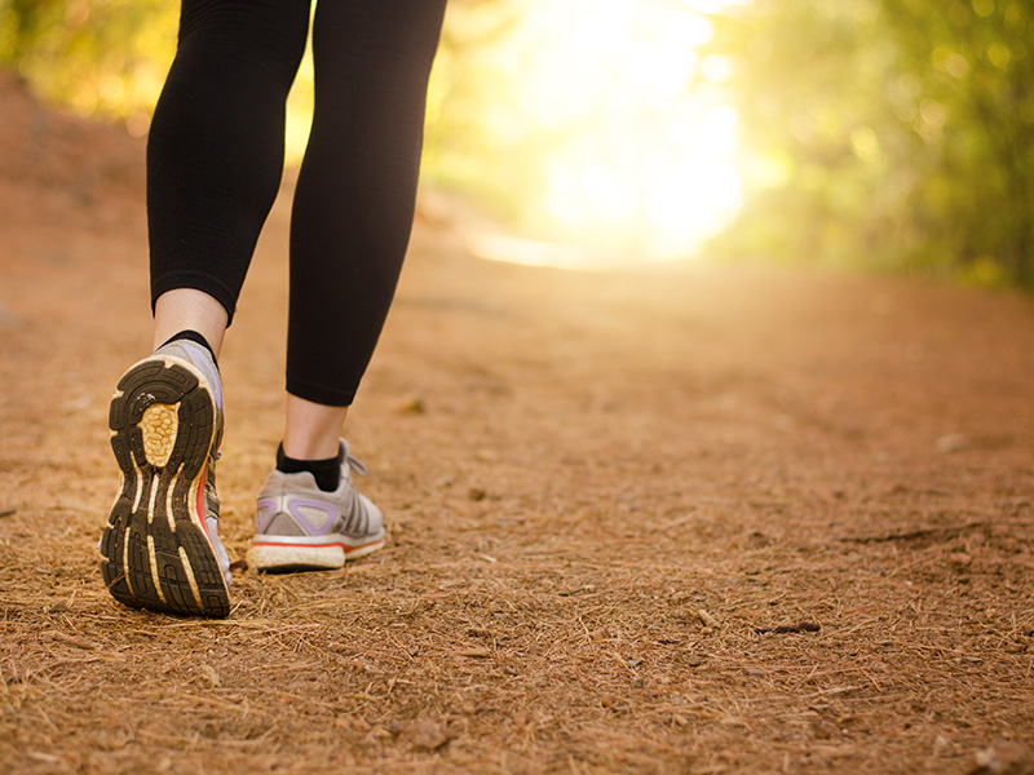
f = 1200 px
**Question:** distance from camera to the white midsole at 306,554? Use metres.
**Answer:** Somewhere near 1.212 metres.

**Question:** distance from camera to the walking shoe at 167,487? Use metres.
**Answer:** Somewhere near 1.051 metres.

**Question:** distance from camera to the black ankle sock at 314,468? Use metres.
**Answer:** Somewhere near 1.228 metres.

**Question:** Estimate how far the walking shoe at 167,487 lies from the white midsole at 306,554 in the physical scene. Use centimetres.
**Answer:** It comes to 20.3 centimetres.

